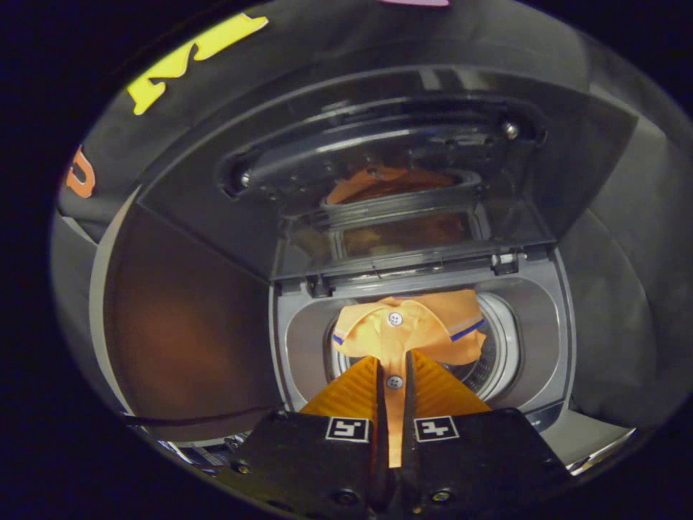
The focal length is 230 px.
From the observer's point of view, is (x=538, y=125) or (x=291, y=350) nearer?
(x=538, y=125)

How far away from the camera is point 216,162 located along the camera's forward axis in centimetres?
11.5

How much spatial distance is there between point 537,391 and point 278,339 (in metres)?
0.30

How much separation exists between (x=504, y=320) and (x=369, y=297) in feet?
0.51

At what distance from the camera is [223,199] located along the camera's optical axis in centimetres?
14.6

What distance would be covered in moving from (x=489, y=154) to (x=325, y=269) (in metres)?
0.19

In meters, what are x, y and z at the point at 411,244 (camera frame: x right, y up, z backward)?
(0.056, 0.016, -0.198)

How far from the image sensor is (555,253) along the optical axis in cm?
17.2

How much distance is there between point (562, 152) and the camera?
80mm

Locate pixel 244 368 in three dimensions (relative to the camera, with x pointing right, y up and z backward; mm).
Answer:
(-135, -147, -235)

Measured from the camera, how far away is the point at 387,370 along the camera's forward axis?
0.406 feet

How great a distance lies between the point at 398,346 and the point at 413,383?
0.04 metres

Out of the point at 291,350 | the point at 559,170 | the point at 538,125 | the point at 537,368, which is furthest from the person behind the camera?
the point at 291,350

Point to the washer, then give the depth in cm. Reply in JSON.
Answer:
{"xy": [542, 339], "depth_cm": 16.1}

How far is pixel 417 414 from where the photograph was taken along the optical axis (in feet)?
0.23

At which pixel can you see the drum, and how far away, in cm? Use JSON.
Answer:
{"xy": [495, 361], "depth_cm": 20.0}

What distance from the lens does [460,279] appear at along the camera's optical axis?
20.1 cm

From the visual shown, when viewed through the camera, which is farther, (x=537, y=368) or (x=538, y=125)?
(x=537, y=368)

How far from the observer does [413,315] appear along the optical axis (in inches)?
5.57

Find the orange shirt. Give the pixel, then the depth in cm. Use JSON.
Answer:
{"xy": [403, 325], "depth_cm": 14.0}
